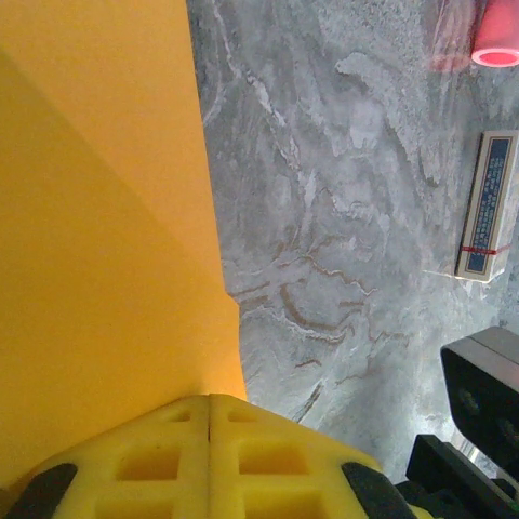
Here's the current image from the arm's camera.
vertical error from the tool axis to the small box @ 505,150, wrist view: up by 1.0 inches
the small box @ 505,150 forward offset from the gripper tips along the gripper's pointing direction: 7.0 inches
L/R offset from the gripper to the small box @ 505,150: right by 6.8 inches
